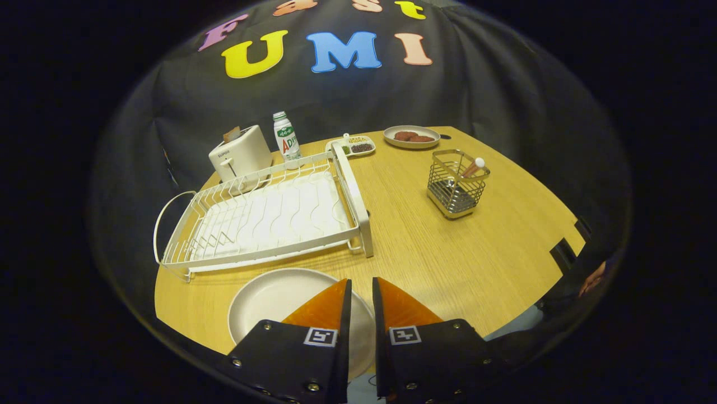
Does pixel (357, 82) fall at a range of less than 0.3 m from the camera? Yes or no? No
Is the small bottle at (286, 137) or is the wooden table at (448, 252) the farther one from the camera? The small bottle
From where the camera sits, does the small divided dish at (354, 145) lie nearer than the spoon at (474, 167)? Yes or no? No
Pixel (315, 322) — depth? 7.6 cm
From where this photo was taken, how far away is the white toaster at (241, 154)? 34.5 cm
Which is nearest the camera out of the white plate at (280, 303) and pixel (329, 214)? The white plate at (280, 303)
